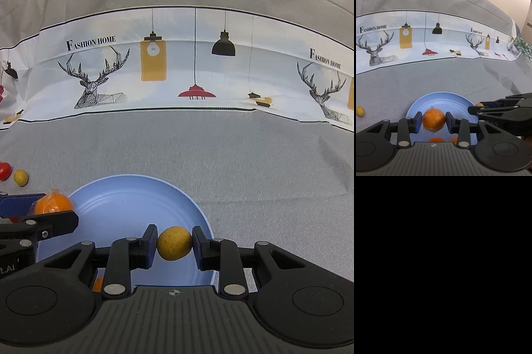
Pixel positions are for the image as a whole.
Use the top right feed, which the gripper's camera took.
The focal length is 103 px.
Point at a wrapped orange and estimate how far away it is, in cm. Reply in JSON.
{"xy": [433, 122], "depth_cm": 13.6}
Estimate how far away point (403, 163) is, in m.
0.043
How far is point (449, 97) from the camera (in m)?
0.285
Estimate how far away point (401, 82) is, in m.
0.312
